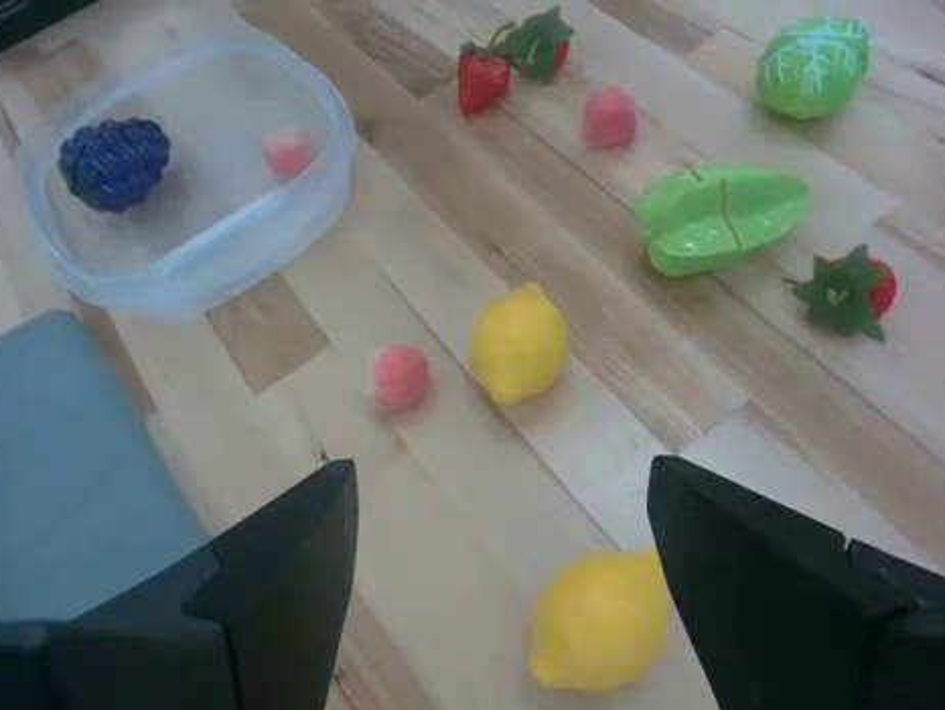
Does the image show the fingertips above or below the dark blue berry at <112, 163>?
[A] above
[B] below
B

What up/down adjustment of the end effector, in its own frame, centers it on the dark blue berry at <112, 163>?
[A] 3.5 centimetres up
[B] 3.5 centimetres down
A

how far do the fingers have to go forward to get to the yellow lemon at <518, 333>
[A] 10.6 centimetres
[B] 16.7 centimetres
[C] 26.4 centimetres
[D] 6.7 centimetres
B

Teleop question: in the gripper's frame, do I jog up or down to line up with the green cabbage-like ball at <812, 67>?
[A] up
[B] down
A

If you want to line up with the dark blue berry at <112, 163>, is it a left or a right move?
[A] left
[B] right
A

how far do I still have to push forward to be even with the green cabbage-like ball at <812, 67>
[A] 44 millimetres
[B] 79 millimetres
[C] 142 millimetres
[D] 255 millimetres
D

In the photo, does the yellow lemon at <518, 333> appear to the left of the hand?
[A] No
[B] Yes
A

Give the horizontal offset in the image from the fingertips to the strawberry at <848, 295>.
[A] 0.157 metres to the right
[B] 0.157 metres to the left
A

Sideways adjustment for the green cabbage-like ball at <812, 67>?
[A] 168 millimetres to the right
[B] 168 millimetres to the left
A

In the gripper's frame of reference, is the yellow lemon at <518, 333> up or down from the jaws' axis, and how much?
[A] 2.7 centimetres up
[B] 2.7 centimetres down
B

